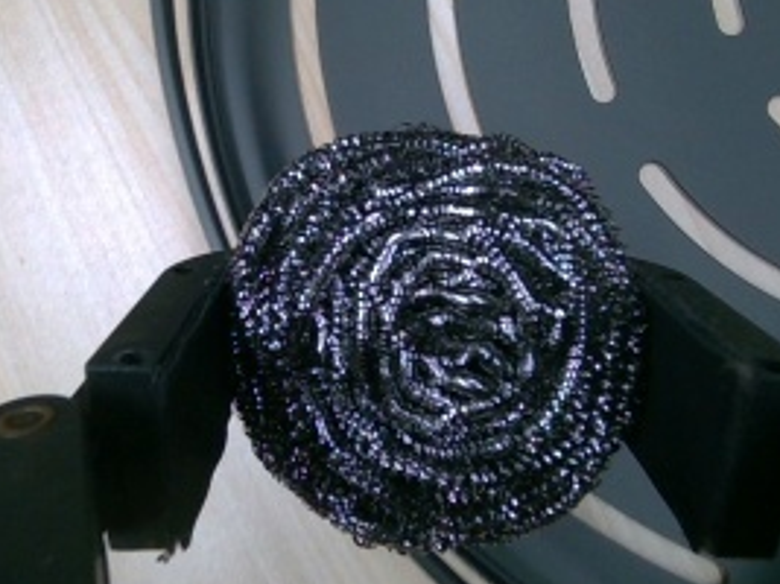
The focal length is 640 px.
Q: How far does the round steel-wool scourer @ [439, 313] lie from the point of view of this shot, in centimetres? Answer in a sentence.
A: The round steel-wool scourer @ [439, 313] appears at a camera distance of 8 centimetres.
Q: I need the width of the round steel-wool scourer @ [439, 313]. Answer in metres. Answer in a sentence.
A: The breadth of the round steel-wool scourer @ [439, 313] is about 0.05 metres.
